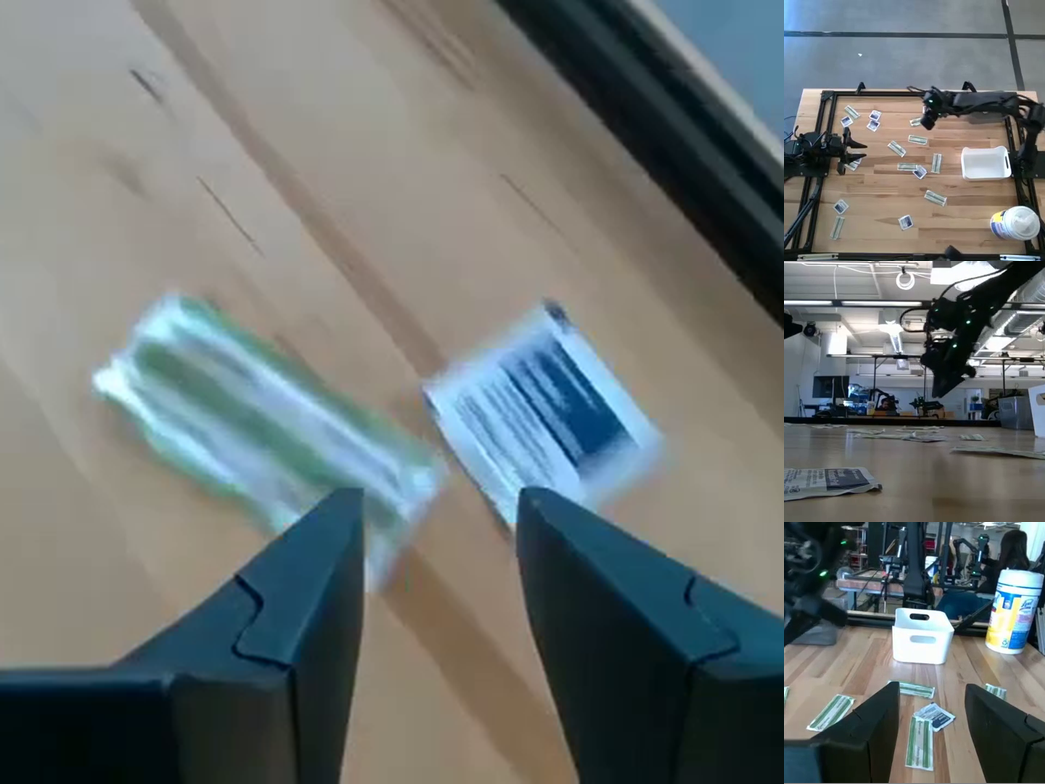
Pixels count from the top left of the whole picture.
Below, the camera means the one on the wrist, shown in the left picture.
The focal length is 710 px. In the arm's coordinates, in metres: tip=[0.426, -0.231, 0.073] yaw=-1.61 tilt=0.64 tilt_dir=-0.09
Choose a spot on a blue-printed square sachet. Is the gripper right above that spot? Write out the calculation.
Blue-printed square sachet: at (541, 414)
Going straight down, the gripper lands at: (411, 547)
Offset right in the image ≈ 0.036 m
Offset up in the image ≈ 0.036 m
Image right, in the arm's axes = (cos(yaw), sin(yaw)) = (cos(-1.61), sin(-1.61)) = (-0.039, -0.999)
Image up, in the arm's axes = (-sin(yaw), cos(yaw)) = (0.999, -0.039)
Move = offset right · image right + offset up · image up = 0.036 · (-0.039, -0.999) + 0.036 · (0.999, -0.039) = (0.035, -0.037) m
Target = tip + move = (0.426, -0.231) + (0.035, -0.037) = (0.461, -0.268) m
Length of the move = √(0.035² + (-0.037)²) = 0.051 m
Lined up (within 0.02 m)? 0.051 ≥ 0.02, so no
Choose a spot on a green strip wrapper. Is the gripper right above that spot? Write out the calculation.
Green strip wrapper: at (262, 425)
Going straight down, the gripper lands at: (411, 547)
Offset right in the image ≈ -0.039 m
Offset up in the image ≈ 0.031 m
Image right, in the arm's axes = (cos(yaw), sin(yaw)) = (cos(-1.61), sin(-1.61)) = (-0.039, -0.999)
Image up, in the arm's axes = (-sin(yaw), cos(yaw)) = (0.999, -0.039)
Move = offset right · image right + offset up · image up = -0.039 · (-0.039, -0.999) + 0.031 · (0.999, -0.039) = (0.032, 0.038) m
Target = tip + move = (0.426, -0.231) + (0.032, 0.038) = (0.458, -0.193) m
Length of the move = √(0.032² + 0.038²) = 0.050 m
Lined up (within 0.02 m)? 0.050 ≥ 0.02, so no
